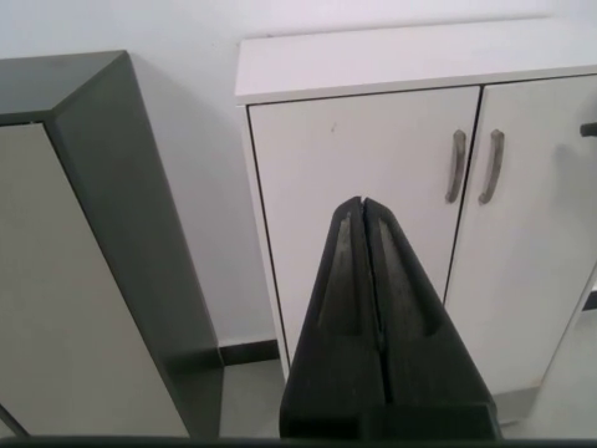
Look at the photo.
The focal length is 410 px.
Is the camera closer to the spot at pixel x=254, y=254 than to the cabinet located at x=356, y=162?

no

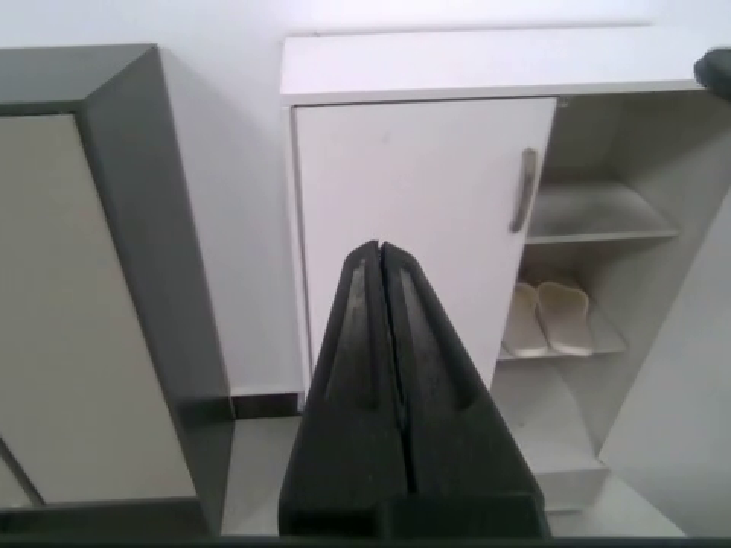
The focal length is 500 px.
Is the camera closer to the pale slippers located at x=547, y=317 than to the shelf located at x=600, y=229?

no

